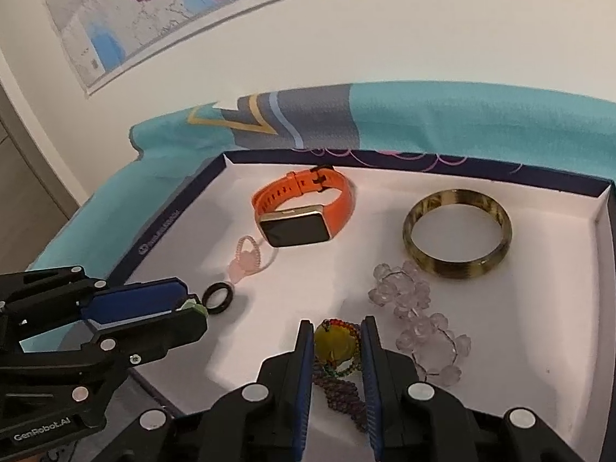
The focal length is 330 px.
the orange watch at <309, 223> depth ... 19.5 centimeters
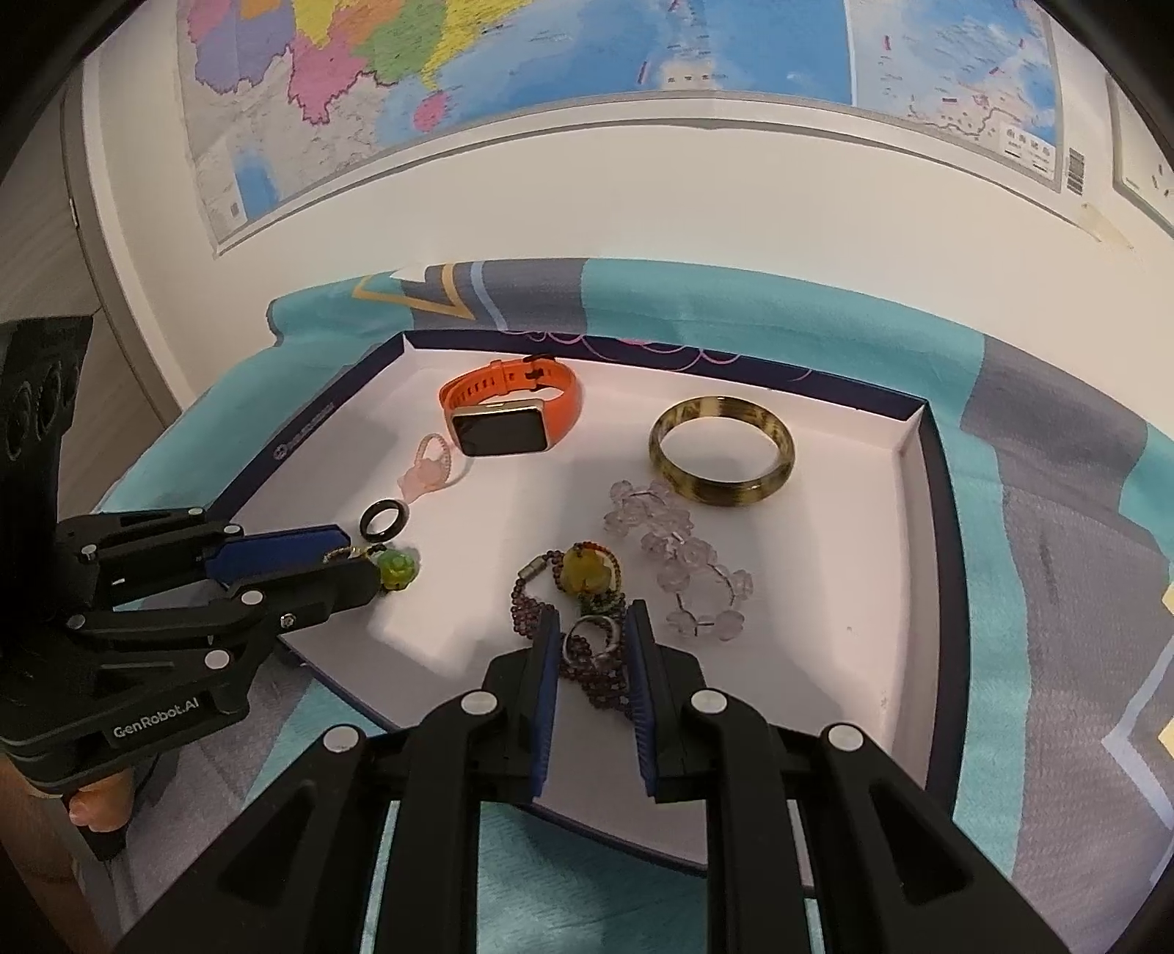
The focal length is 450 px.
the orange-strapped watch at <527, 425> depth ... 18.9 centimeters
